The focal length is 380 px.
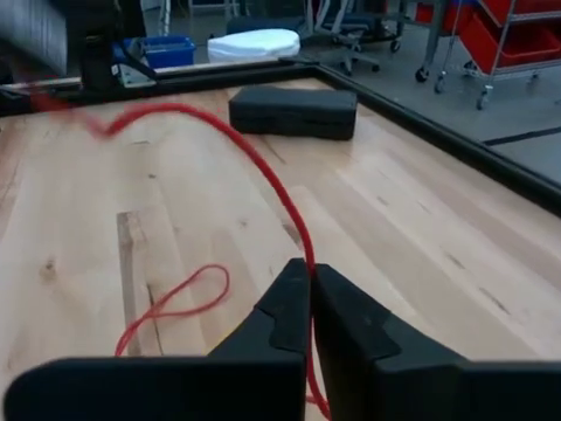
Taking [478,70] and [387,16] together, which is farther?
[387,16]

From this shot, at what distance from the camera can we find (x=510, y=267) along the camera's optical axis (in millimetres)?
279

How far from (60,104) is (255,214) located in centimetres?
42.2

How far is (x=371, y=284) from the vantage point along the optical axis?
26.5cm

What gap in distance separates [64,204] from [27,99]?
0.996 feet

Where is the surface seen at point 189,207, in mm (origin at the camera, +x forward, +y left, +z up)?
(345, 83, 3)

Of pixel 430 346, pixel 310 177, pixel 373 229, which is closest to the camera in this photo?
pixel 430 346

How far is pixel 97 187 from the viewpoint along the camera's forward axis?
37.6 centimetres

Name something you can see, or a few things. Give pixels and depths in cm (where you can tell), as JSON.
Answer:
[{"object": "loose reddish-orange cord", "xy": [260, 160]}, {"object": "black flat case", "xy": [292, 111], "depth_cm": 46.2}]

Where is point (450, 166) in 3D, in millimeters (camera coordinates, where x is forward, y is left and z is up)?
(411, -184, 47)

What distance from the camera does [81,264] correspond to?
28.3cm

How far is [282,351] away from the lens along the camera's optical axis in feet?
0.20

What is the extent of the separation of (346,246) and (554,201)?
0.19 metres

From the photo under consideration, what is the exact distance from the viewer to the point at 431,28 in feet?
10.10

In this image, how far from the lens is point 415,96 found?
2.92 metres

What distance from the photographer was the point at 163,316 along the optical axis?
0.794ft

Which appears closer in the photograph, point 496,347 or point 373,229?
point 496,347

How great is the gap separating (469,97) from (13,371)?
3.25 m
